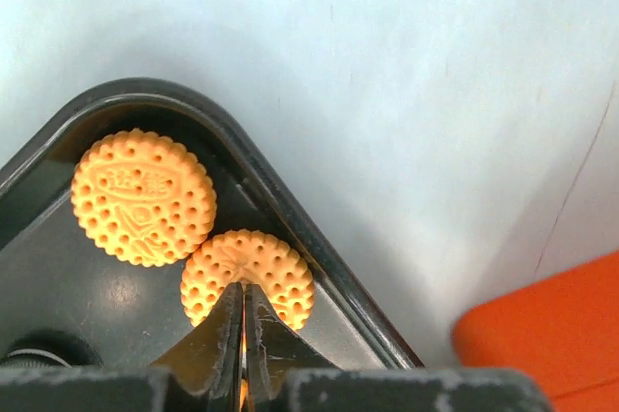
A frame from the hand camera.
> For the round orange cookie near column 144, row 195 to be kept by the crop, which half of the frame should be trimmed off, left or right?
Right.
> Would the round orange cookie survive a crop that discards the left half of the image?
No.
